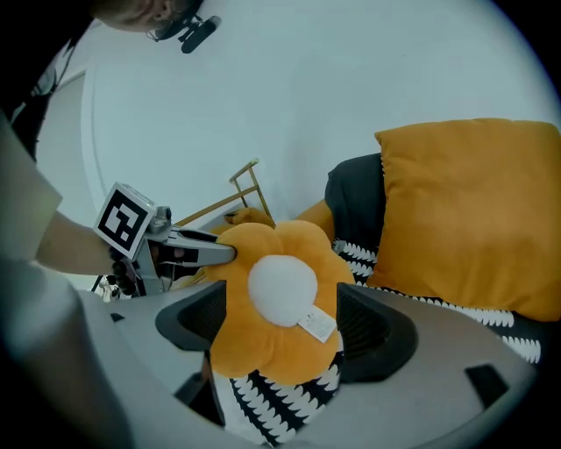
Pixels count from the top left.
Q1. Judge whether pixel (286, 126) lies more than 29 centimetres away from the camera.
A1. Yes.

Q2. Camera-to-pixel (255, 143) range? Round it. Say it as you would aloud.
A2. Seventy-five centimetres.

Q3. Report the depth value at pixel (223, 270). Round it. Say it as you would aloud.
A3. Seventeen centimetres.

Q4. Need to know how much deeper pixel (379, 211) is than pixel (359, 292). Round it. Say it as you would aloud.
A4. Twenty-eight centimetres.

Q5. What's the distance to pixel (189, 174) from the camera position? Round it. Say it as you would aloud.
A5. Seventy centimetres.

Q6. Can you tell how far pixel (295, 174) is from the camera? Round it. Say it as you would aloud.
A6. Sixty-six centimetres.

Q7. Not the pixel distance, the real one: how far is pixel (223, 270) from pixel (295, 174)? Round it. Say it as you would aloud.
A7. Sixty centimetres.

Q8. I need the actual distance from pixel (286, 126) to pixel (255, 143), not the on-screen one. Round it. Say it as you would aloud.
A8. Twenty-eight centimetres.

